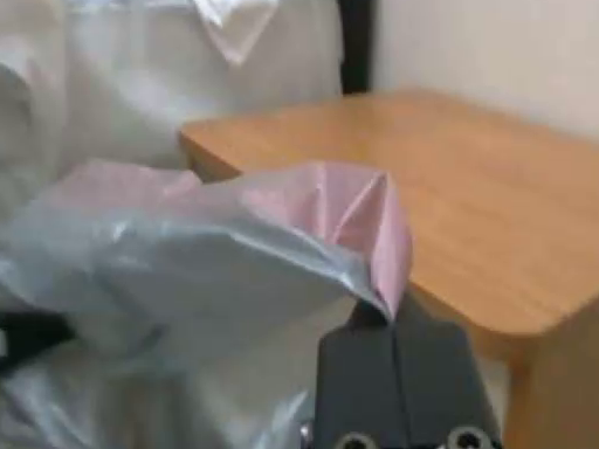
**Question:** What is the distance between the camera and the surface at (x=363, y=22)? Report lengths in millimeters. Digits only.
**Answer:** 803

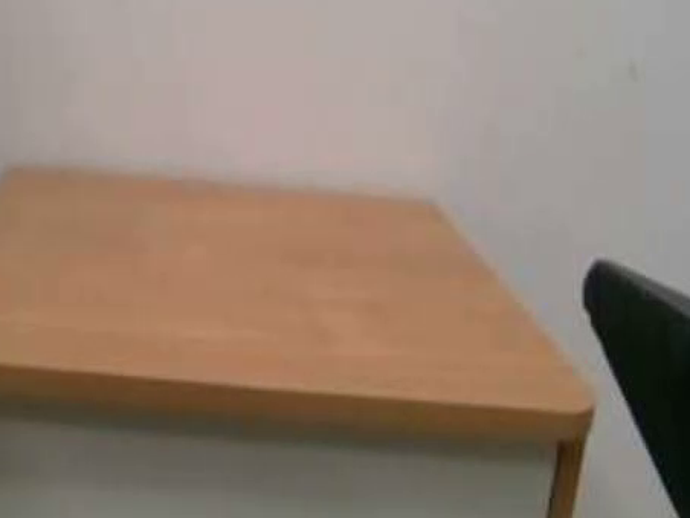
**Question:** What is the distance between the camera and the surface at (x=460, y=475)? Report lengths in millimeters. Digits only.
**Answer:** 412

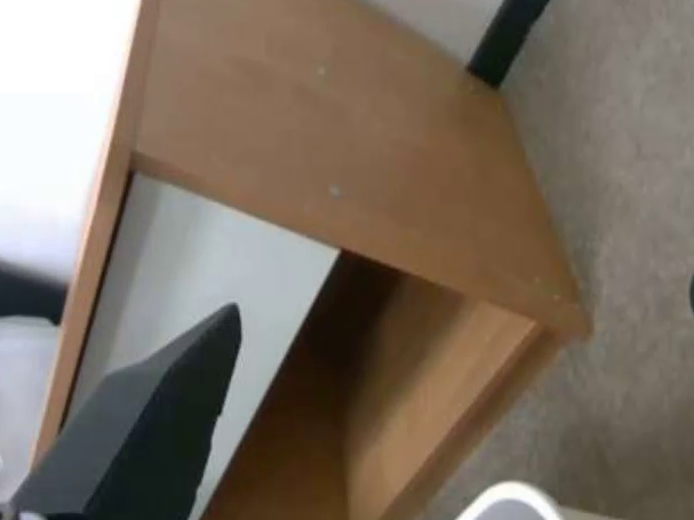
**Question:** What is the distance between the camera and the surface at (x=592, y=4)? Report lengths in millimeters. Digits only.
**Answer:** 613

